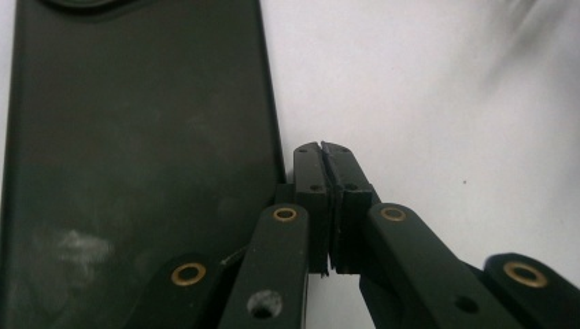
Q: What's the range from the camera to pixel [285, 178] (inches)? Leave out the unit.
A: 4.0
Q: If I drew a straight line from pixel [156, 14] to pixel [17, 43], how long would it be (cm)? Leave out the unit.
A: 4.2
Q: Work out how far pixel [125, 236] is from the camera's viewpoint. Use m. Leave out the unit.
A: 0.087
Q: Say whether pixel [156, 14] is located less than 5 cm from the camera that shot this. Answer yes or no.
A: No.
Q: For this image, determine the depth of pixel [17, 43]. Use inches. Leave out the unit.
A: 3.6
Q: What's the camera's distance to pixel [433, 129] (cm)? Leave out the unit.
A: 13.8
